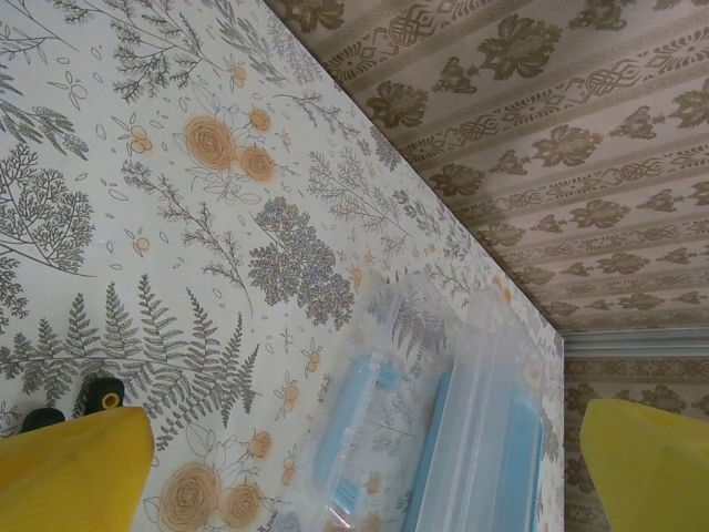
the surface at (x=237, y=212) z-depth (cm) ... 32.3
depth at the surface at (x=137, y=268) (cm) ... 26.2
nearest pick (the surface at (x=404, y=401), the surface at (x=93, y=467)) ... surface at (x=93, y=467)
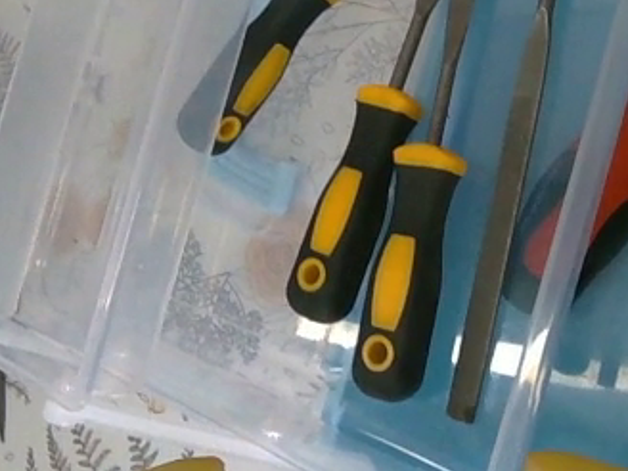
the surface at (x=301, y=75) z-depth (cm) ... 30.8
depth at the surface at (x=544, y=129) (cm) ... 24.5
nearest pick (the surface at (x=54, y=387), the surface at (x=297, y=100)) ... surface at (x=54, y=387)
